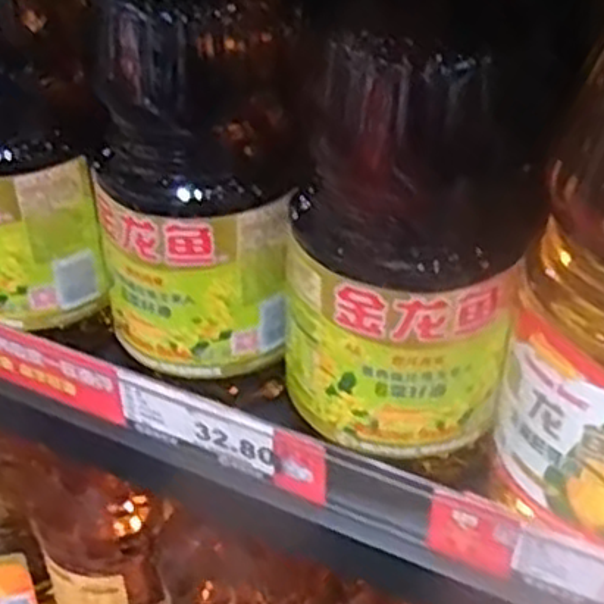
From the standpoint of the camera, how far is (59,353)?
0.51 meters

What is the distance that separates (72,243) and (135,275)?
0.06 m

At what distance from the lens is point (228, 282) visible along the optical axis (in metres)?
0.45

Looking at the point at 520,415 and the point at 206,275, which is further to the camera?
the point at 206,275

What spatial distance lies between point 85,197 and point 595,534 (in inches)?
11.36

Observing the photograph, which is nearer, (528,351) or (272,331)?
(528,351)

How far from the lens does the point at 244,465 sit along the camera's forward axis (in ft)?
1.56

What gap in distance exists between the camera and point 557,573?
417 millimetres

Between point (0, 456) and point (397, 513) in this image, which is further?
point (0, 456)

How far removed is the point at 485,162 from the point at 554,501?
14.6 centimetres

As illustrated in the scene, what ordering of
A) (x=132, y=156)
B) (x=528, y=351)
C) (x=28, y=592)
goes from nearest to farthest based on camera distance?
(x=528, y=351), (x=132, y=156), (x=28, y=592)

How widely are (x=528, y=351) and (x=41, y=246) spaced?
25.2 cm

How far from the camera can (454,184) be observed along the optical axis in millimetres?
393

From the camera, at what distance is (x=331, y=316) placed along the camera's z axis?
1.337 feet

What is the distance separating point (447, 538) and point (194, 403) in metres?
0.14

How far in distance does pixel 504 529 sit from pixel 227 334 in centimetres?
16.0

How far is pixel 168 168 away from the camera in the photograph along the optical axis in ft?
1.43

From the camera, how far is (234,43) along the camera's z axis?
407 millimetres

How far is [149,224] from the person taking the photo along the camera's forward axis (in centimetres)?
43.2

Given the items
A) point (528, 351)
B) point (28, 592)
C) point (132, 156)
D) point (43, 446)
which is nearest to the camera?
point (528, 351)

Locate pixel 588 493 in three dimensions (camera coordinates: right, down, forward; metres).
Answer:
(0.116, 0.077, 0.389)

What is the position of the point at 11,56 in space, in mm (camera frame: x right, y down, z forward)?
(-137, -116, 441)

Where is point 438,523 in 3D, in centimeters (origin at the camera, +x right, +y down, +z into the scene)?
(6.2, 10.1, 43.4)
